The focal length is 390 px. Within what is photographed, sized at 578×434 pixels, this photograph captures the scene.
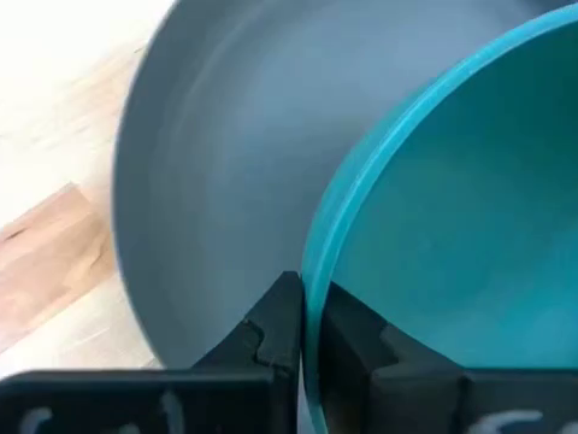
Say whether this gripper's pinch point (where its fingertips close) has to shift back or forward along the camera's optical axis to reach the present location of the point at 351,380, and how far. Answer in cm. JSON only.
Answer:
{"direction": "back", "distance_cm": 4.5}

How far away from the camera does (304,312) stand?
8.9 cm

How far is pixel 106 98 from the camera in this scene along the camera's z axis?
16.6 cm

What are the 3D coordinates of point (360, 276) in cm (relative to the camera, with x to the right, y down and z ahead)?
(2.3, 1.9, 12.6)

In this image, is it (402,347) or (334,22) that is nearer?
(402,347)

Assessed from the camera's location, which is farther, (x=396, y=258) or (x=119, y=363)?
(x=119, y=363)

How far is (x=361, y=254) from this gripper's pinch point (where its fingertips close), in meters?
0.03

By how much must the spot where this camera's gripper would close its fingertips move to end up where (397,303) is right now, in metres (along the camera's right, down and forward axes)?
(0.033, 0.009, 0.025)

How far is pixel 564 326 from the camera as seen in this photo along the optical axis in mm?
146

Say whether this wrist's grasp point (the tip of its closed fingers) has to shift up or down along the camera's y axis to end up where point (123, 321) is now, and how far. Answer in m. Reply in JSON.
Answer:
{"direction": "down", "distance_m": 0.029}

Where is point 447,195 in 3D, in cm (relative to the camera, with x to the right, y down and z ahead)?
(5.1, -0.7, 12.8)

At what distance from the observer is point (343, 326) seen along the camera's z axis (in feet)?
0.24

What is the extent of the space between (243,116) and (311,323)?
0.12 meters

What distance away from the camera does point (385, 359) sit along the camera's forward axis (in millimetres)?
61

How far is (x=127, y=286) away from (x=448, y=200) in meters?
0.13

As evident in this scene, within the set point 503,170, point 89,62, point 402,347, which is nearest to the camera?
point 402,347

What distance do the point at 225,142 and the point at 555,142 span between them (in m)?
0.13

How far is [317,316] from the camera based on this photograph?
0.274 ft

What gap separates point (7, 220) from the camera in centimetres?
16.1

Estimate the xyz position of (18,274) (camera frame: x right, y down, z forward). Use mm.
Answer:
(-120, 25, 164)

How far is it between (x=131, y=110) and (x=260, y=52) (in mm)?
67

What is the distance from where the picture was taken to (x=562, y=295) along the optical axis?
0.14m

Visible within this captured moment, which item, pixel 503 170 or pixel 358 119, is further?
pixel 358 119

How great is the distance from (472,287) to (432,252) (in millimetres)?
23

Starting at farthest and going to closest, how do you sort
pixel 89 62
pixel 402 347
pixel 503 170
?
pixel 89 62, pixel 503 170, pixel 402 347

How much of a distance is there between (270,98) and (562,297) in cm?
14.3

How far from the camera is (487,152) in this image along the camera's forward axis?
0.409ft
